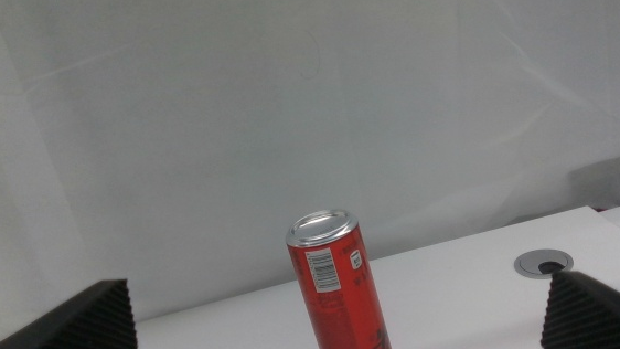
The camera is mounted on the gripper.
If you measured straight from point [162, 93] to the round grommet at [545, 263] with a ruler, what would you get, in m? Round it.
roughly 0.44m

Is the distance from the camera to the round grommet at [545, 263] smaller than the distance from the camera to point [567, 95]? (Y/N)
Y.

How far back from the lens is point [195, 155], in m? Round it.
It's roughly 0.57m from the lens.

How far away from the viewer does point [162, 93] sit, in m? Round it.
That's 0.55m.

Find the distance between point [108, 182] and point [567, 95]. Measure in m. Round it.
Roughly 0.55m.

